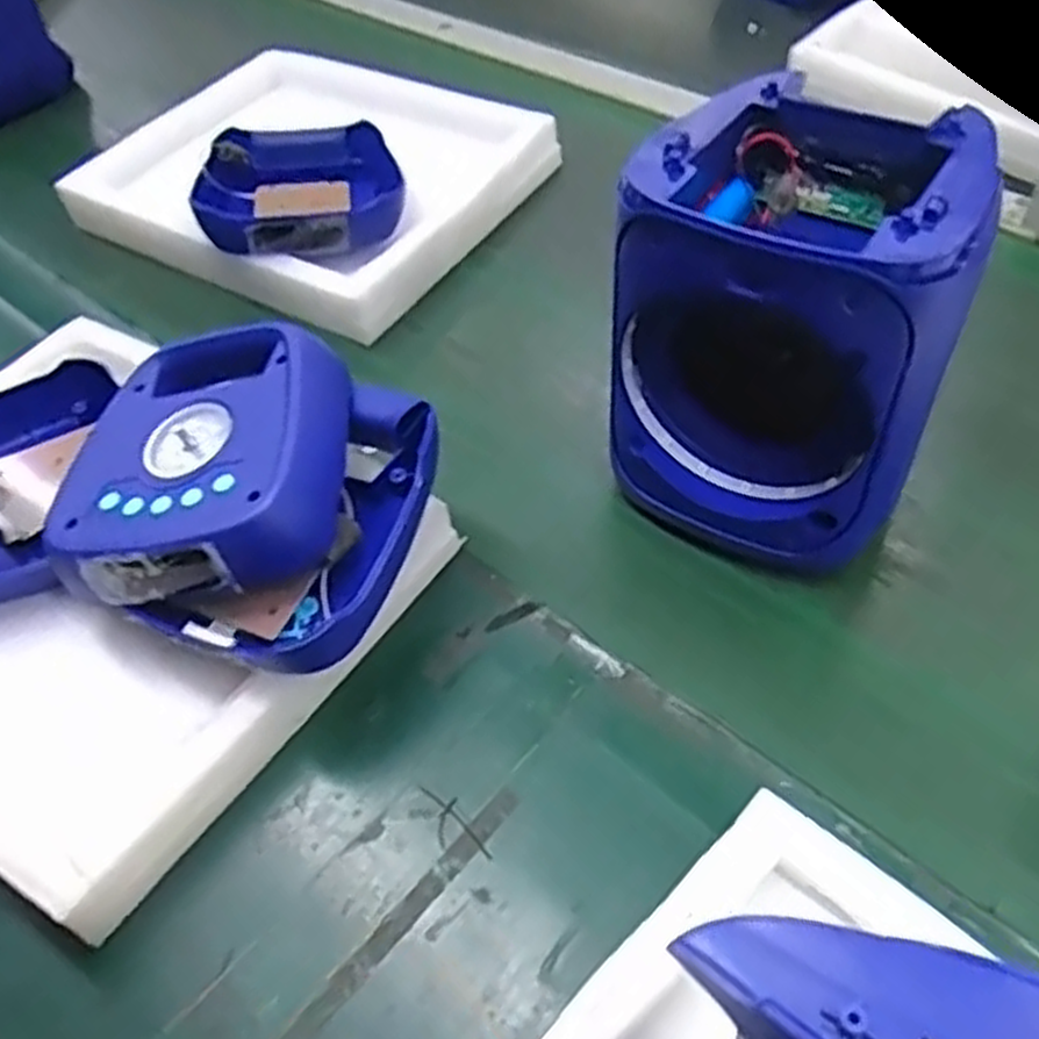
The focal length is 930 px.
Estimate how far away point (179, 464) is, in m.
0.486
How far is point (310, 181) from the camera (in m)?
0.754
